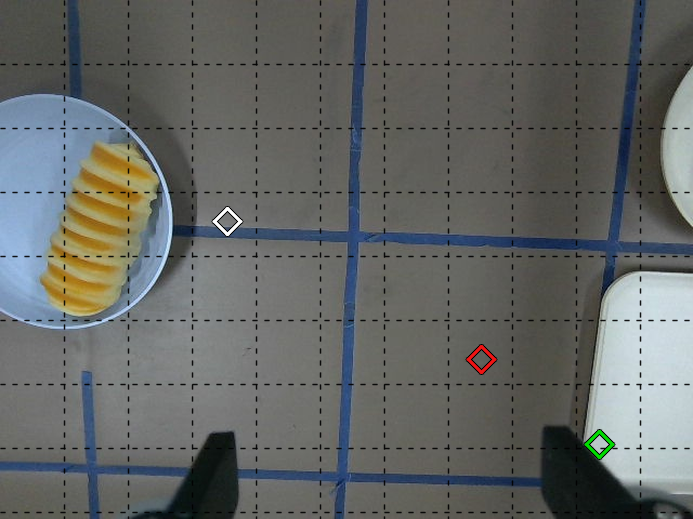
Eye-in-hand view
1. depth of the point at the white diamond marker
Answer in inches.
around 17.9 inches
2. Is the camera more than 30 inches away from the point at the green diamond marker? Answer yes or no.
no
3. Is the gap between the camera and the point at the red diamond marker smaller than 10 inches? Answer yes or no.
no
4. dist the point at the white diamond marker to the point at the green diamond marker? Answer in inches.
around 16.4 inches
